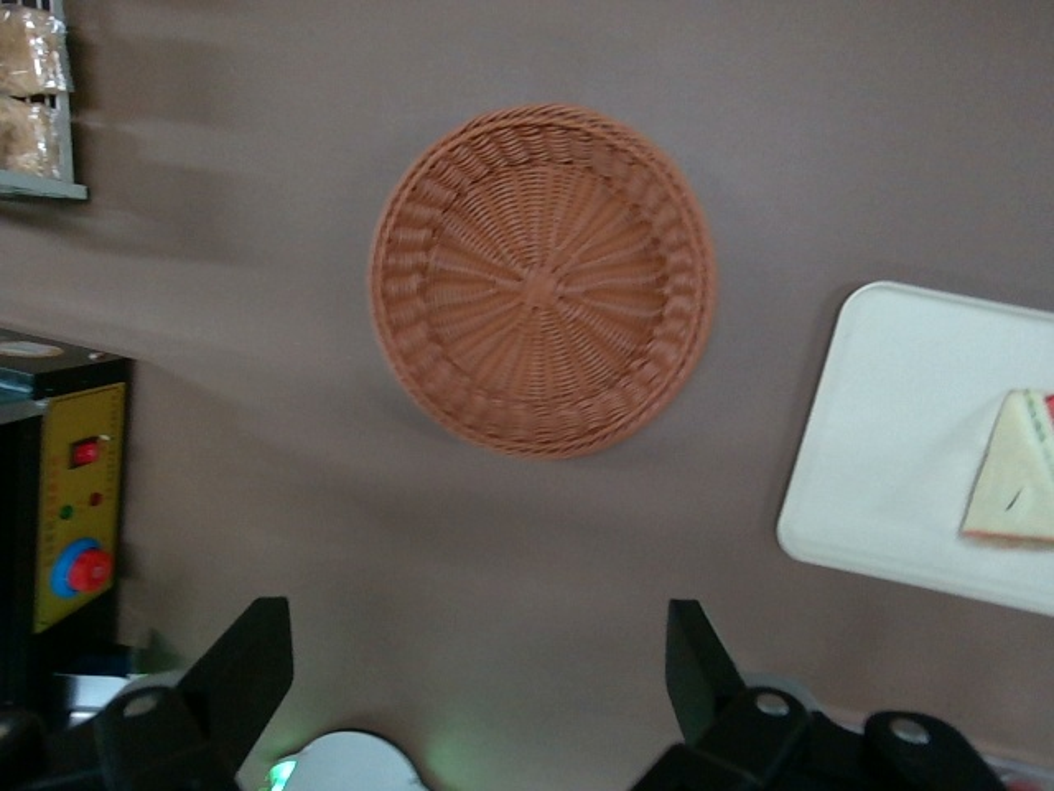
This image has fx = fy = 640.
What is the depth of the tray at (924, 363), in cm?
58.5
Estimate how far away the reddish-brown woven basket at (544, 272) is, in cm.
53.4
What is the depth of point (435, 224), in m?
0.573
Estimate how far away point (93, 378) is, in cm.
59.6
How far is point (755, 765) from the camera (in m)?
0.088
